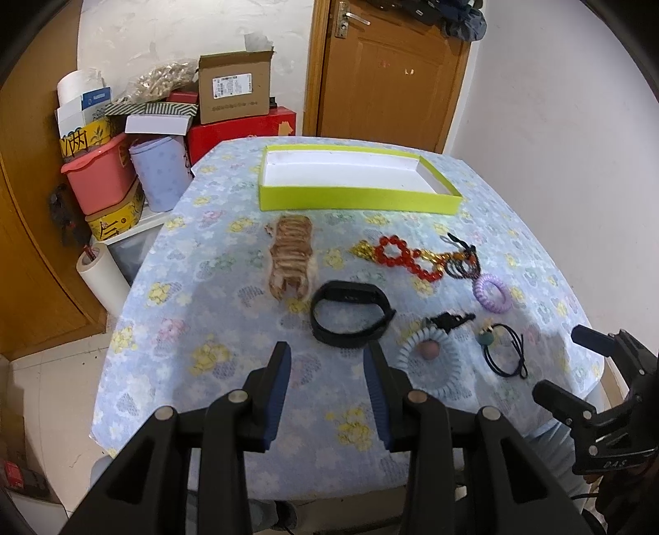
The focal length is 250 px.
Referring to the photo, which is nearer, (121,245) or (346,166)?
(346,166)

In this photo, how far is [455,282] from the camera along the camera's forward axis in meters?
0.241

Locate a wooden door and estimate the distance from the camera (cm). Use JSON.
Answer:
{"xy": [391, 78], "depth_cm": 86.7}

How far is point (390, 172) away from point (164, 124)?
65.3 cm

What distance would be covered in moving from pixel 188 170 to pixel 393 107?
971 mm

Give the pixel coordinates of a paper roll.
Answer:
(101, 276)

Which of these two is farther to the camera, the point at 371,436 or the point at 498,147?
the point at 498,147

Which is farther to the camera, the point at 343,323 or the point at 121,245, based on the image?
the point at 121,245

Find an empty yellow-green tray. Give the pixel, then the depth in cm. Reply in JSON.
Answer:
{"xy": [354, 200], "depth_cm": 29.0}

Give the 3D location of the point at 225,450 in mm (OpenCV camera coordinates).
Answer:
(-26, 44, 52)

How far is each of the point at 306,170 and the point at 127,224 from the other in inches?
26.28

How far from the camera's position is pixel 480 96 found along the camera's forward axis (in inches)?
37.86

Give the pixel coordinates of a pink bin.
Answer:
[99,177]

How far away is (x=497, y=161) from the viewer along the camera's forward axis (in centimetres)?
105.8

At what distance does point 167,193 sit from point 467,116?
5.286ft

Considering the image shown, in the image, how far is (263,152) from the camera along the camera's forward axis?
13.41 inches

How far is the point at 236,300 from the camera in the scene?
202 mm

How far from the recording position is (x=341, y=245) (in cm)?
25.8

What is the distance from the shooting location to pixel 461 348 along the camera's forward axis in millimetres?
189

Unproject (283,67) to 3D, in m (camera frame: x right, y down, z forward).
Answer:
(-0.168, -0.845, 0.717)

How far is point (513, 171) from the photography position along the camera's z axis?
0.982 m
